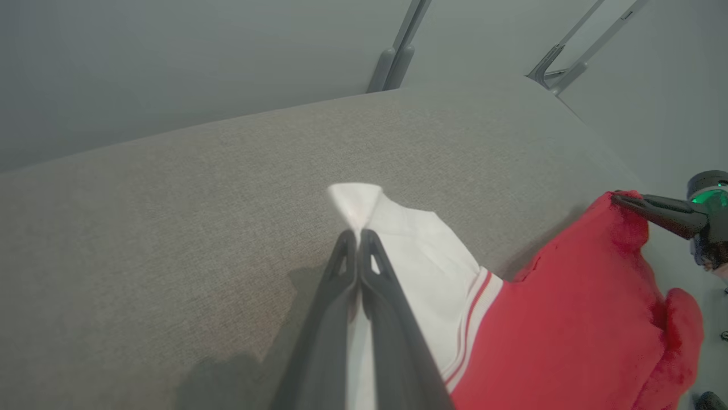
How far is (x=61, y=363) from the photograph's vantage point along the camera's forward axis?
122 millimetres

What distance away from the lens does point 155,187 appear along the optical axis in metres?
0.187

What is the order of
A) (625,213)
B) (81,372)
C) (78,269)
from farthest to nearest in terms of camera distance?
(625,213), (78,269), (81,372)

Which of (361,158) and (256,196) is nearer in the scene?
(256,196)

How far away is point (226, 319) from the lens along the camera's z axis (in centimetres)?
15.7

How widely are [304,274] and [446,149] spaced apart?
0.691 ft

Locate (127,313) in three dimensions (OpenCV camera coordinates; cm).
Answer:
(-12.4, 5.0, 14.3)

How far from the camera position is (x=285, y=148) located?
248 mm

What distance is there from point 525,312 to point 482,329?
0.130 ft

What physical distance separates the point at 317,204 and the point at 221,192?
0.070 metres

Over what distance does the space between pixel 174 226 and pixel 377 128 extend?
21.6cm

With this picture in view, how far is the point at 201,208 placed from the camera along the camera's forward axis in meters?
0.189

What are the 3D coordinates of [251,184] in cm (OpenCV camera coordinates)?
(-8.6, -2.6, 21.4)

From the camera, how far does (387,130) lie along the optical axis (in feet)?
1.012

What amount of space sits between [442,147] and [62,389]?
33.4 cm

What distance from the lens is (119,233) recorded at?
163 mm

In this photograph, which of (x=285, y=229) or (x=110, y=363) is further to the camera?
(x=285, y=229)

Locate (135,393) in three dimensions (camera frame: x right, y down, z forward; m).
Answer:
(-0.108, 0.083, 0.127)

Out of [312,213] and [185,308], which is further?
[312,213]

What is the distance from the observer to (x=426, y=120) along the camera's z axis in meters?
0.315

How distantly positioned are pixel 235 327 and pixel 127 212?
101 millimetres

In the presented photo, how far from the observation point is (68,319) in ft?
0.433

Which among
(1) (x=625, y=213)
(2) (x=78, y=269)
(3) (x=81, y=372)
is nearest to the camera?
(3) (x=81, y=372)
